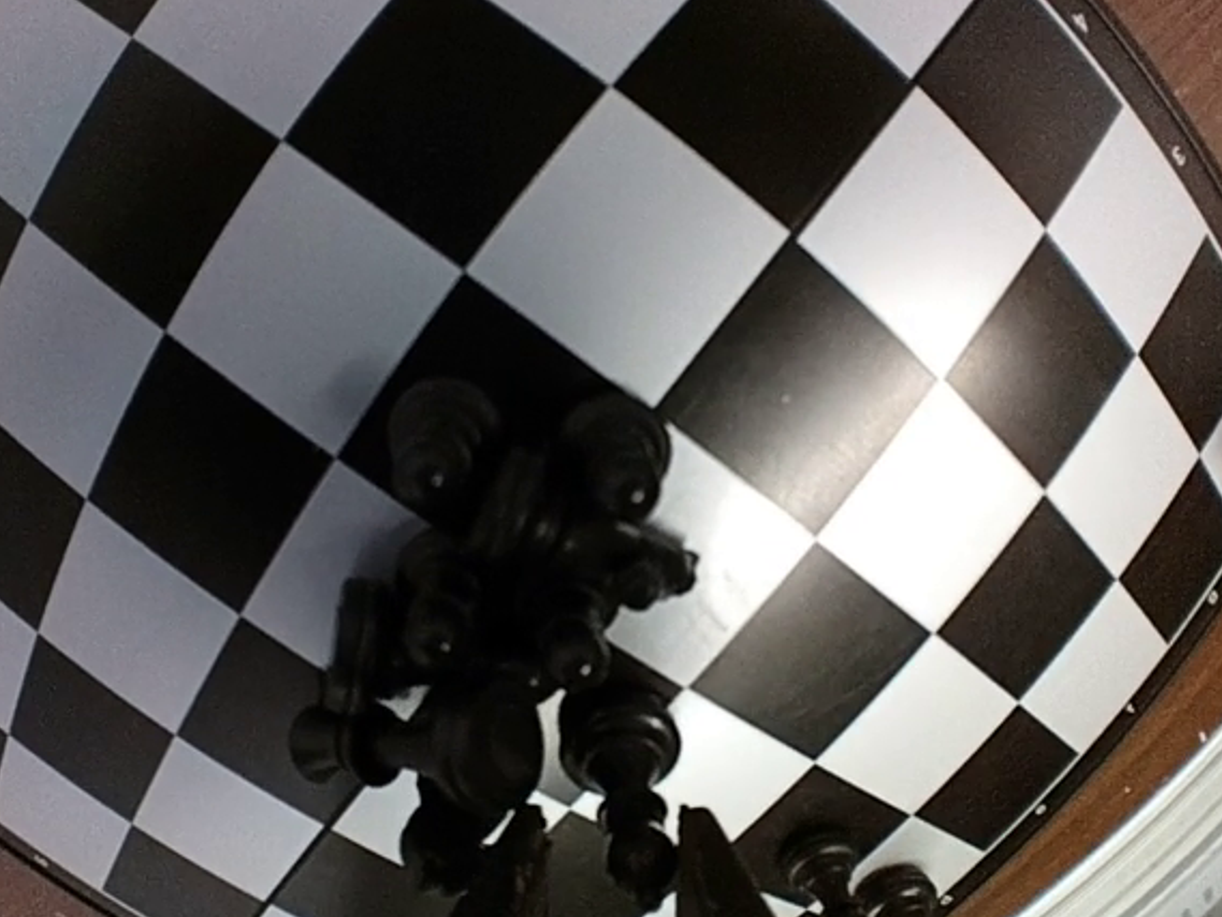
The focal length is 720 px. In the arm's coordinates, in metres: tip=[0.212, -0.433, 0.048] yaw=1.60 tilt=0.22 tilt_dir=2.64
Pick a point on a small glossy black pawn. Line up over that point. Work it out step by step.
Small glossy black pawn: at (619, 737)
Spot straight below the gripper: (616, 838)
Gap right in the picture ≈ 0.002 m
Gap up in the picture ≈ 0.010 m
Picture right, in the arm's axes = (cos(yaw), sin(yaw)) = (cos(1.60), sin(1.60)) = (-0.029, 1.000)
Picture up, in the arm's axes = (-sin(yaw), cos(yaw)) = (-1.000, -0.029)
Move = gap right · picture right + gap up · picture up = 0.002 · (-0.029, 1.000) + 0.010 · (-1.000, -0.029) = (-0.010, 0.002) m
Goal = tip + move = (0.212, -0.433) + (-0.010, 0.002) = (0.202, -0.431) m
Distance to move = √((-0.010)² + 0.002²) = 0.010 m
Already lined up (within 0.02 m)? 0.010 < 0.02, so yes
